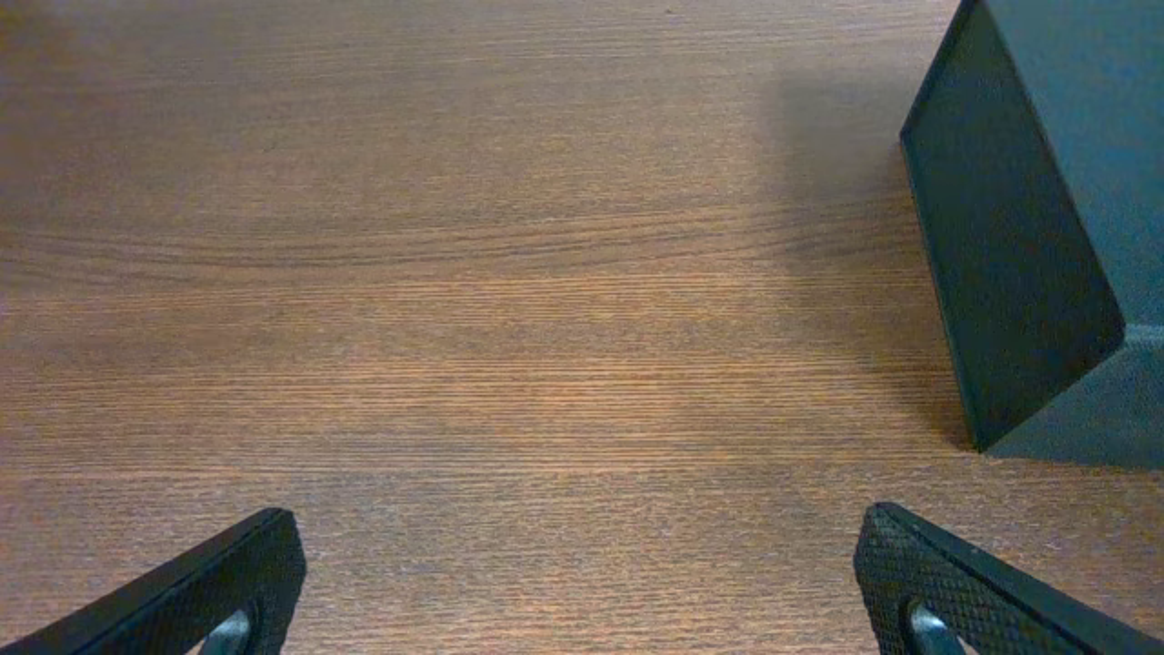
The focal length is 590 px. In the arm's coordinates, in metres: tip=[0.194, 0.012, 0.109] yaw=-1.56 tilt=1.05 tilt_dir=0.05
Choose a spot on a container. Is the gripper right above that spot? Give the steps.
Container: pixel (1046, 217)
Going straight down, the gripper lands at: (603, 632)
Offset right in the picture ≈ 0.146 m
Offset up in the picture ≈ 0.111 m
Picture right, in the arm's axes = (cos(yaw), sin(yaw)) = (cos(-1.56), sin(-1.56)) = (0.011, -1.000)
Picture up, in the arm's axes = (-sin(yaw), cos(yaw)) = (1.000, 0.011)
Move = offset right · picture right + offset up · picture up = 0.146 · (0.011, -1.000) + 0.111 · (1.000, 0.011) = (0.113, -0.145) m
Target = tip + move = (0.194, 0.012) + (0.113, -0.145) = (0.307, -0.133) m
Length of the move = √(0.113² + (-0.145)²) = 0.184 m
Lined up (within 0.02 m)? 0.184 ≥ 0.02, so no
